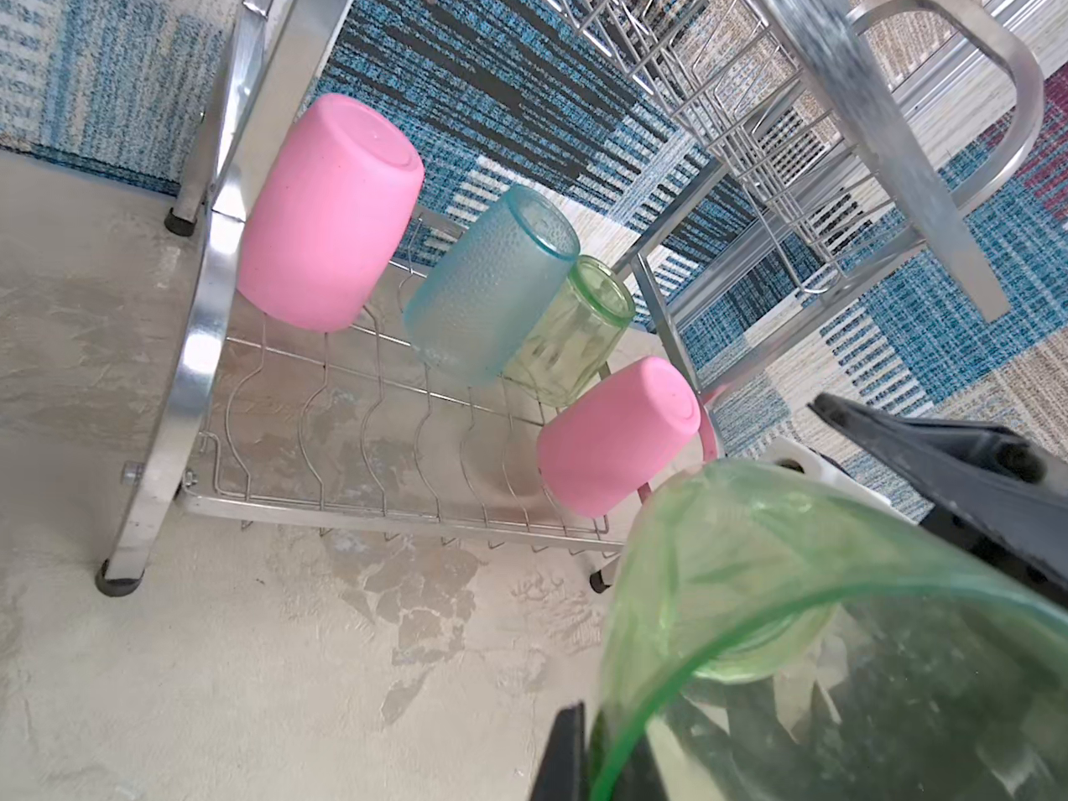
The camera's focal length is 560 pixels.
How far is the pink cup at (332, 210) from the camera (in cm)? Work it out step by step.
Physical size ≈ 11.9 cm
Edge pixels: (280, 319), (379, 113)
Size in the image = √((379 - 280)² + (319 - 113)²) = 229 px
Depth = focal length × physical size / size in the image = 560 × 11.9 / 229 = 29.1 cm
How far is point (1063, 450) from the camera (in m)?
0.578
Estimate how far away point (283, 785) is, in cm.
25.5
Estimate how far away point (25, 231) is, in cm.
30.5
